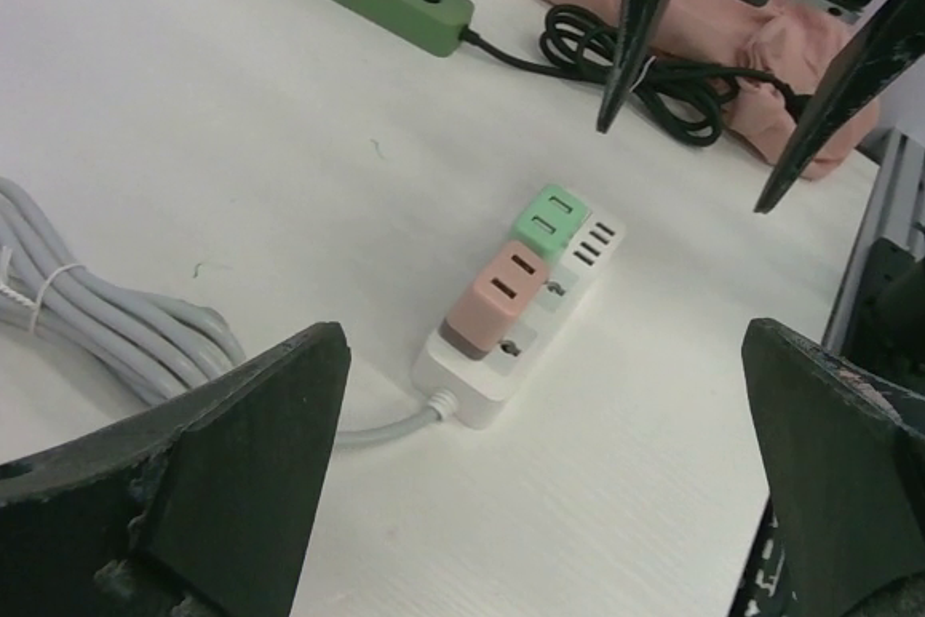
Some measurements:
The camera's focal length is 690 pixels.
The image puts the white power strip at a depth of 32.3 cm.
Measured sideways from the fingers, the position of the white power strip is 3.0 cm to the left.
